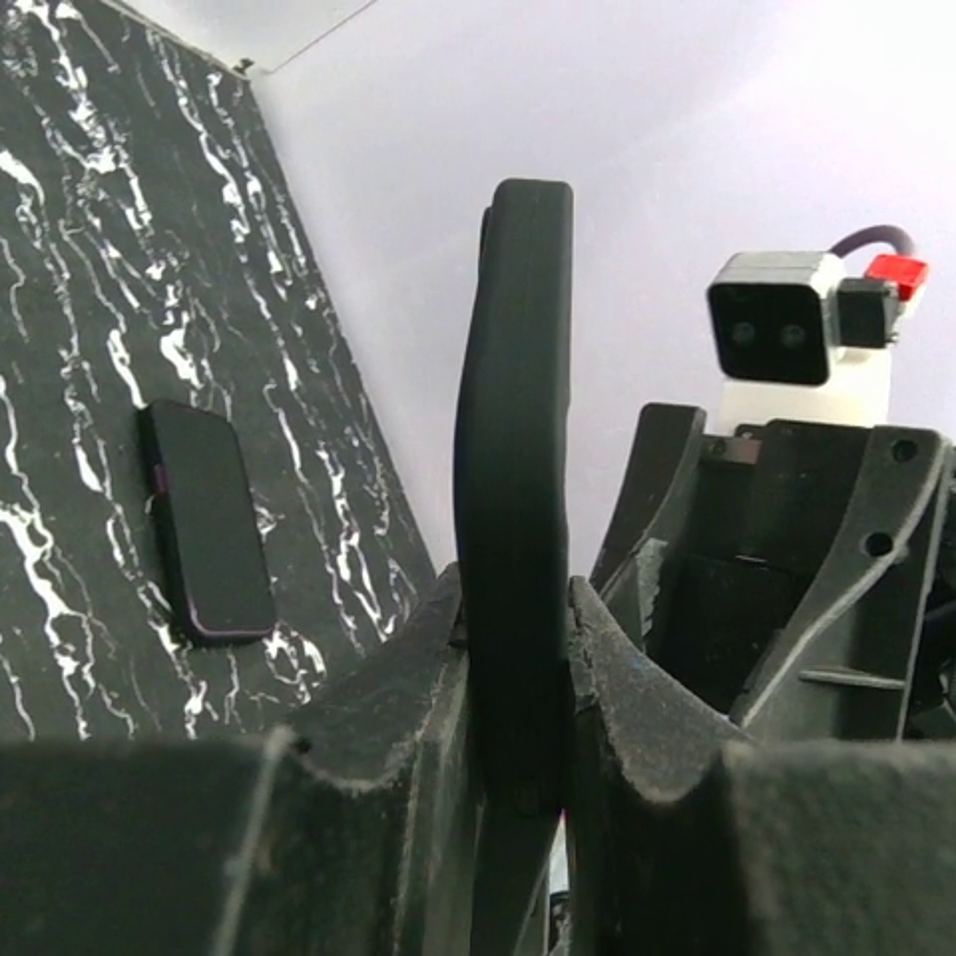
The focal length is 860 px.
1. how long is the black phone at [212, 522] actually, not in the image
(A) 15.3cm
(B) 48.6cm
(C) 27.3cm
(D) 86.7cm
A
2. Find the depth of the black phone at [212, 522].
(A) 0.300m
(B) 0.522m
B
